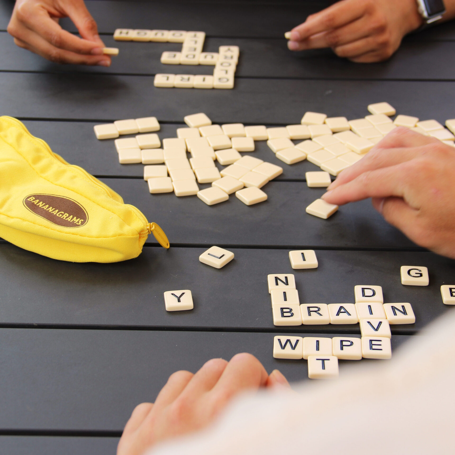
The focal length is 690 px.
- What distance is the spot at x=93, y=200 from the camera at? Tell me briefly.
- The scene depth at the spot at x=93, y=200 is 51.6 cm.
- does the yellow zipper pull sit further than 20 cm away from the lens
Answer yes or no.
- Yes
- The spot at x=417, y=307 or the spot at x=351, y=23, farther from camera? Answer in a sentence.
- Ranking the spot at x=417, y=307 and the spot at x=351, y=23 by depth, the farther comes out as the spot at x=351, y=23.
